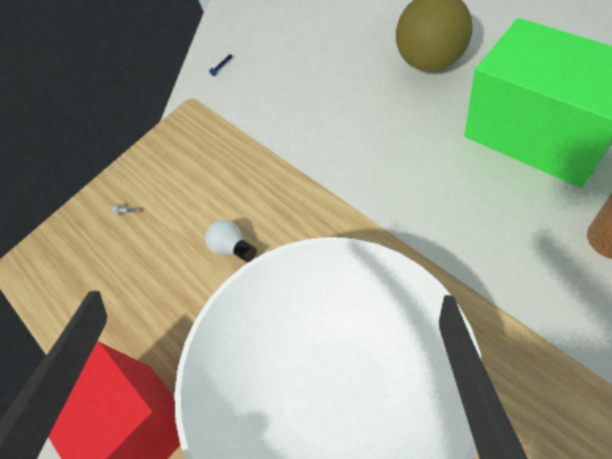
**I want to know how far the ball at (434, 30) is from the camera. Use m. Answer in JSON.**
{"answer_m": 0.342}

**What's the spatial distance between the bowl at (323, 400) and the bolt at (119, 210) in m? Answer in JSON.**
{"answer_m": 0.217}

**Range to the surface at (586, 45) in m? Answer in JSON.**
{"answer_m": 0.287}

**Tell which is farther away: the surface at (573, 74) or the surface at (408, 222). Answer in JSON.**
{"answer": "surface at (408, 222)"}

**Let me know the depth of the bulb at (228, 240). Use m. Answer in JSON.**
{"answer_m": 0.320}

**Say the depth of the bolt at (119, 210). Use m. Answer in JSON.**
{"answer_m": 0.371}

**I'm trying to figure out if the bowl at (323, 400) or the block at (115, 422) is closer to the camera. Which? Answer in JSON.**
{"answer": "block"}

